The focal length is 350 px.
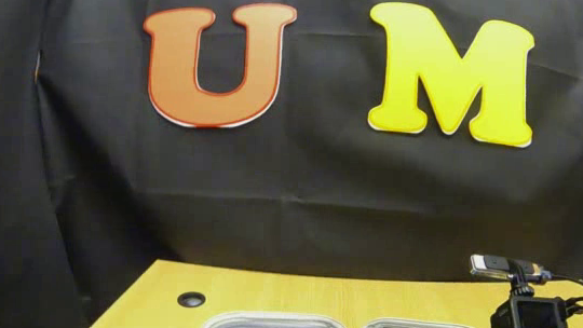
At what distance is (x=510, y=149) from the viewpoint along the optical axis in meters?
0.591

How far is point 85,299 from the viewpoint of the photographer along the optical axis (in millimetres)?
747

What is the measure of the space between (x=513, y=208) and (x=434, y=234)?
0.608 ft

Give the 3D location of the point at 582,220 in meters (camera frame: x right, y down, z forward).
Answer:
(0.671, 0.108, 0.586)

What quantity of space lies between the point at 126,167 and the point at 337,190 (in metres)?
0.454

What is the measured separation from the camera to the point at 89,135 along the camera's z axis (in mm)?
705

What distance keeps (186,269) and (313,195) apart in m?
0.324

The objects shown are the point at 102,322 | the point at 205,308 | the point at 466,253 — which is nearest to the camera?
the point at 102,322

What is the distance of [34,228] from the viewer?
25.05 inches

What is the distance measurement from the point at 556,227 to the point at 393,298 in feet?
1.392

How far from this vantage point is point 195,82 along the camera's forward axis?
0.662 metres

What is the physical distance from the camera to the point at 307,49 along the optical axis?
2.053ft

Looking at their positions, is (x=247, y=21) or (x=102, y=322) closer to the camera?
(x=102, y=322)

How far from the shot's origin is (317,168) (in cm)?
65.7

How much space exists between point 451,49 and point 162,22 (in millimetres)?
573

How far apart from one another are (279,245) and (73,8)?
0.828 m

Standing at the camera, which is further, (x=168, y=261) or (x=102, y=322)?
(x=168, y=261)

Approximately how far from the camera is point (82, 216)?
726 mm

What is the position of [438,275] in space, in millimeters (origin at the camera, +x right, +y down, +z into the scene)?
(318, 260, 665)

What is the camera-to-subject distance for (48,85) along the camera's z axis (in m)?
0.694

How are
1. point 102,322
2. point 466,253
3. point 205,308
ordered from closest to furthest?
point 102,322 → point 205,308 → point 466,253

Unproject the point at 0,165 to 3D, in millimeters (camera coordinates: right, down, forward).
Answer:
(-632, -33, 569)

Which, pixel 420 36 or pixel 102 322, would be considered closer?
pixel 102 322
